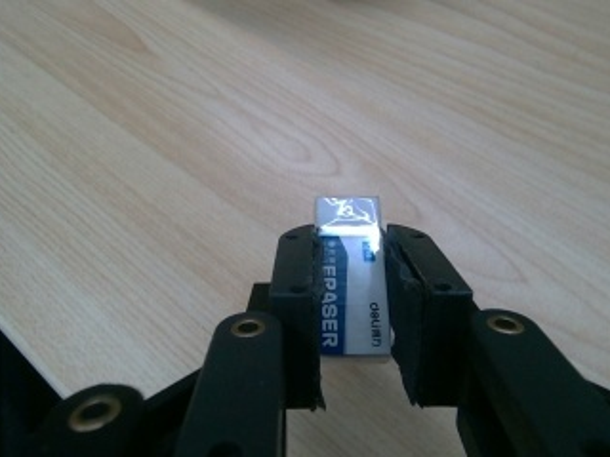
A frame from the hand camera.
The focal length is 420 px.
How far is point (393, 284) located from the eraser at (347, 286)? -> Close to 1.1 centimeters.
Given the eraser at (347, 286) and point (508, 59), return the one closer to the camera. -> the eraser at (347, 286)
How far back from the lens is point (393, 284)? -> About 8.8 centimeters from the camera.
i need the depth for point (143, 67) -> It's 19.7 centimeters away.
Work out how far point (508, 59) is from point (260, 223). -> approx 13.8 centimeters
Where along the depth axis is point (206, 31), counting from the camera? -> The depth is 20.8 centimeters.
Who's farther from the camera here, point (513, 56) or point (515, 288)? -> Point (513, 56), I'd say.
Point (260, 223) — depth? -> Roughly 15.4 centimeters from the viewpoint.
